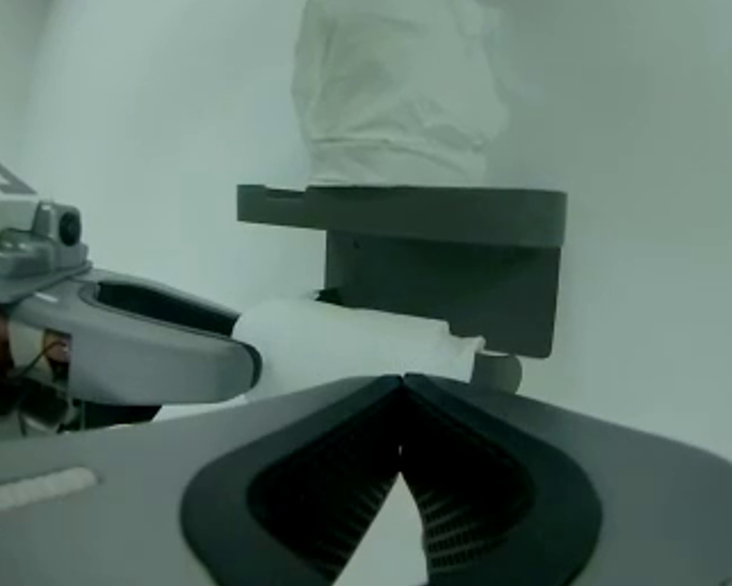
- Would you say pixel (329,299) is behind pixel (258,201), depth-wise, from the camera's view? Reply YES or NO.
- YES
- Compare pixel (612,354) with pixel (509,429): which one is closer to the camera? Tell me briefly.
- Should be pixel (509,429).
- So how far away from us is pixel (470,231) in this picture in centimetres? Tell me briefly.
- Around 12 centimetres.
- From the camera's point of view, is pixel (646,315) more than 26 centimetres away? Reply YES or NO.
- NO
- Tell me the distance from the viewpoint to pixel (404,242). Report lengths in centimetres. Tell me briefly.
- 23 centimetres from the camera.
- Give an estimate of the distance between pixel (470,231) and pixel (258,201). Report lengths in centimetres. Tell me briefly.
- About 11 centimetres.
